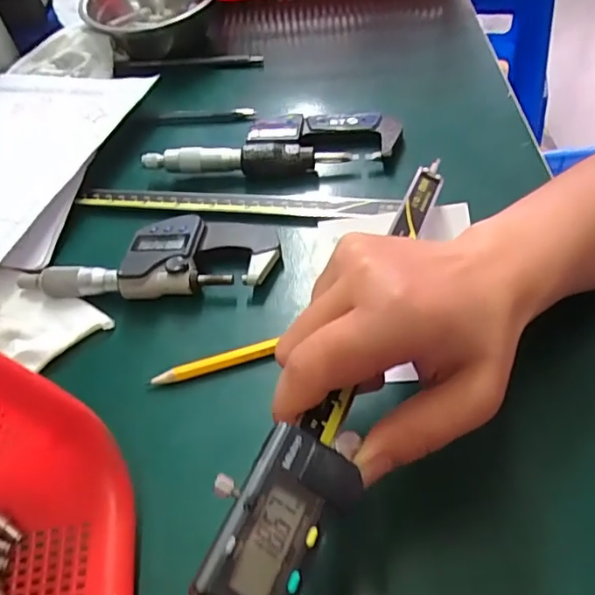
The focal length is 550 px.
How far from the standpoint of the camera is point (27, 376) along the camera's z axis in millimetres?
217

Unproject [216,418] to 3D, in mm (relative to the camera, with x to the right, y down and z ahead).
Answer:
(-42, 63, 282)

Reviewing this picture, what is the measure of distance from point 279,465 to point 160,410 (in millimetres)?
128

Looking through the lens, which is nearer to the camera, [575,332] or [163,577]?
[163,577]

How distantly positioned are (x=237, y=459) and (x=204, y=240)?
0.142 m

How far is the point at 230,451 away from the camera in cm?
27.0

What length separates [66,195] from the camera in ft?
1.258

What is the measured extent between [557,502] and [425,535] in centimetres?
6.1

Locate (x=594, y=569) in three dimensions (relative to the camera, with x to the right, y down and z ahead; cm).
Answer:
(12.7, 11.6, 23.3)

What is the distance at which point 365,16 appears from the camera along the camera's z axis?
533mm

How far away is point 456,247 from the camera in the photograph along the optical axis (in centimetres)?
22.9

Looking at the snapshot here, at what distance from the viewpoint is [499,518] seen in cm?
25.2

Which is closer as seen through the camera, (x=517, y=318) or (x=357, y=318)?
(x=357, y=318)

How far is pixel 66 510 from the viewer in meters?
0.243

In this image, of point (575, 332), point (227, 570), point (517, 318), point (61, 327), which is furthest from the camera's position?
point (61, 327)

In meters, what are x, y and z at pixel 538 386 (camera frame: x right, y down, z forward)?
(0.122, 0.045, 0.275)

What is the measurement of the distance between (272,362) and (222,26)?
38.7 centimetres

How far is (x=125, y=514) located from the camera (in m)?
0.238

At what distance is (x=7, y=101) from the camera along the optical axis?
0.463 metres

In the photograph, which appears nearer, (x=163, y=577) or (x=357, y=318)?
(x=357, y=318)

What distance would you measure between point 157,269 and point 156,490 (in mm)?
124

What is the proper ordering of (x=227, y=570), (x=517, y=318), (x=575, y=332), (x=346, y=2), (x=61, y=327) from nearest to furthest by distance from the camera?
(x=227, y=570), (x=517, y=318), (x=575, y=332), (x=61, y=327), (x=346, y=2)

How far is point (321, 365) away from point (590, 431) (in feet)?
0.499
